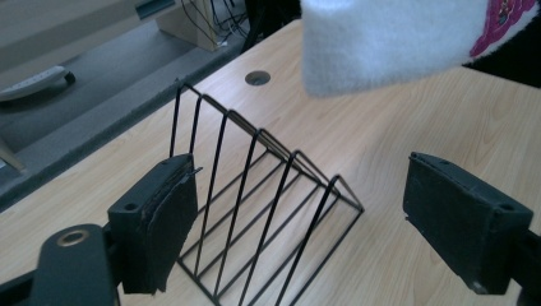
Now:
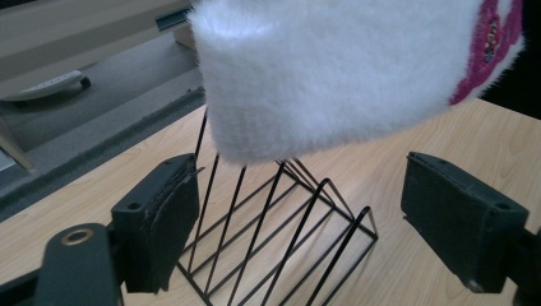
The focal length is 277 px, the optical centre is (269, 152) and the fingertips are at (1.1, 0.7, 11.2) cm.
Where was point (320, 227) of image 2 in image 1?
[307, 203]
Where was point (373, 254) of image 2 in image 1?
[359, 226]
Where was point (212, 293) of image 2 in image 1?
[203, 274]
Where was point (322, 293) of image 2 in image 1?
[311, 266]
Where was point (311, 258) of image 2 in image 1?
[300, 233]
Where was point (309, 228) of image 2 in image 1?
[296, 205]
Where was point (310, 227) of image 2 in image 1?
[297, 204]
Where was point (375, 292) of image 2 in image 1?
[362, 262]
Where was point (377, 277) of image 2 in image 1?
[363, 247]
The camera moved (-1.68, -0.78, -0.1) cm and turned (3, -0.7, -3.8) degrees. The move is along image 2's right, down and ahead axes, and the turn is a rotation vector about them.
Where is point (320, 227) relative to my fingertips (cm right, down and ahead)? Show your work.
In image 1: (307, 203)
Lens distortion: small
With the camera's turn undone = (307, 203) rotated by (-3, 0.7, 3.8) degrees = (307, 221)
Parallax in x = 307 - 320 = -13 px
Pixels from centre = 307 - 269 = 38 px
Depth = (focal length × move right - pixels from centre × move ahead) / parallax = (277 × (-1.68) - 38 × (-0.1)) / (-13) = (-465.36 - (-3.8)) / (-13) = -461.56 / (-13) = 35.5 cm
Right of the camera = (x - centre x) × depth / focal length = (320 - 269) × 35.5 / 277 = 6.5 cm
Down from the camera = (y - centre y) × depth / focal length = (227 - 152) × 35.5 / 277 = 9.6 cm
Offset = (right, down, depth) - fingertips = (6.5, 9.6, 35.5) - (1.1, 0.7, 11.2) = (5.4, 8.9, 24.3) cm
Between the fingers? no
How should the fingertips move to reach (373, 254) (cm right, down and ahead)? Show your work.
In image 1: (359, 226)
Lens distortion: small
With the camera's turn undone = (359, 226) rotated by (-3, 0.7, 3.8) degrees = (359, 248)
Parallax in x = 359 - 373 = -14 px
Pixels from centre = 359 - 269 = 90 px
Depth = (focal length × move right - pixels from centre × move ahead) / parallax = (277 × (-1.68) - 90 × (-0.1)) / (-14) = (-465.36 - (-9)) / (-14) = -456.36 / (-14) = 32.6 cm
Right of the camera = (x - centre x) × depth / focal length = (373 - 269) × 32.6 / 277 = 12.2 cm
Down from the camera = (y - centre y) × depth / focal length = (254 - 152) × 32.6 / 277 = 12.0 cm
Offset = (right, down, depth) - fingertips = (12.2, 12.0, 32.6) - (1.1, 0.7, 11.2) = (11.1, 11.3, 21.4) cm
Between the fingers? no
